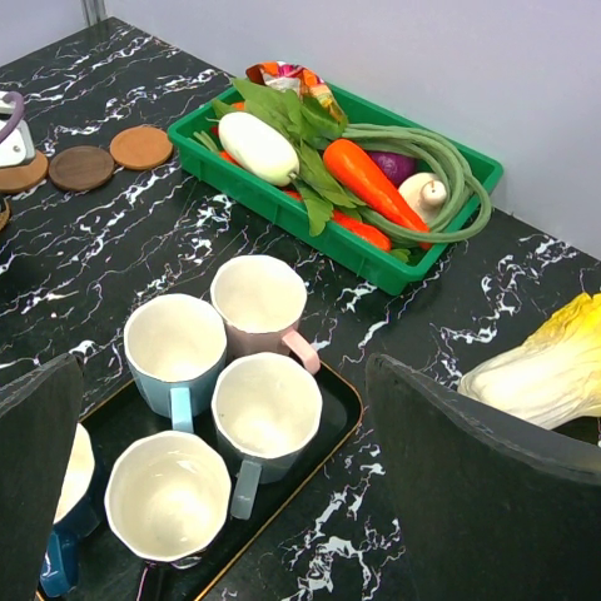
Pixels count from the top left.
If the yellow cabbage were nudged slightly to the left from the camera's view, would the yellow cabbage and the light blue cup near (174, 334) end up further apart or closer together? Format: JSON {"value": "closer together"}
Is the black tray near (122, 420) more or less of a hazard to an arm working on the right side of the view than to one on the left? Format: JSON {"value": "less"}
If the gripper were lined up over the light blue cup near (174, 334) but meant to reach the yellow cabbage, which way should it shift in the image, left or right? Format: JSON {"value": "right"}
